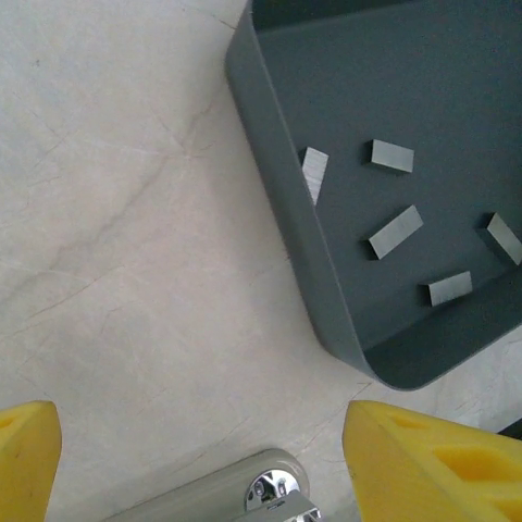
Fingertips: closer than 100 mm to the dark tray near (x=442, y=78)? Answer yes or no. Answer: no
